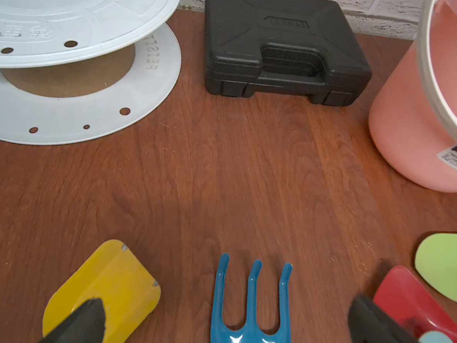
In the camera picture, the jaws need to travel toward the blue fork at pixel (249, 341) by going down.
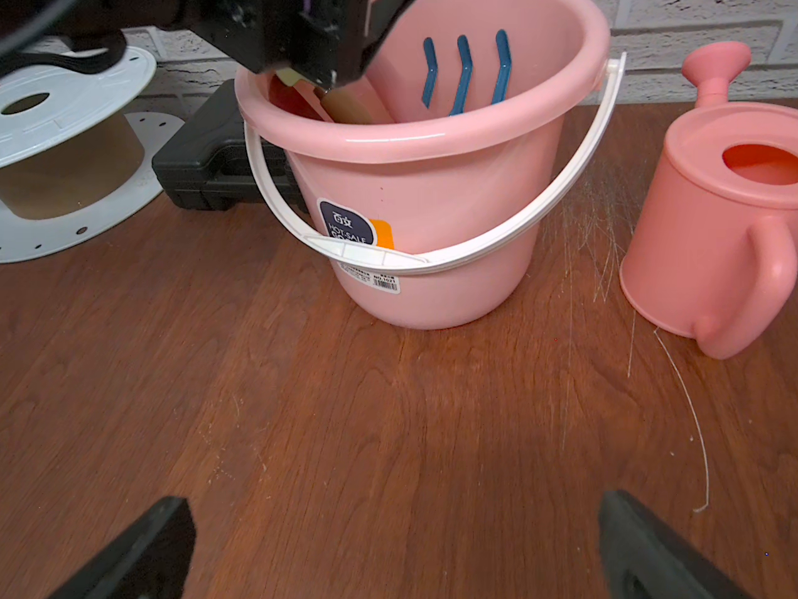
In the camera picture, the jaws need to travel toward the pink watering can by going up.
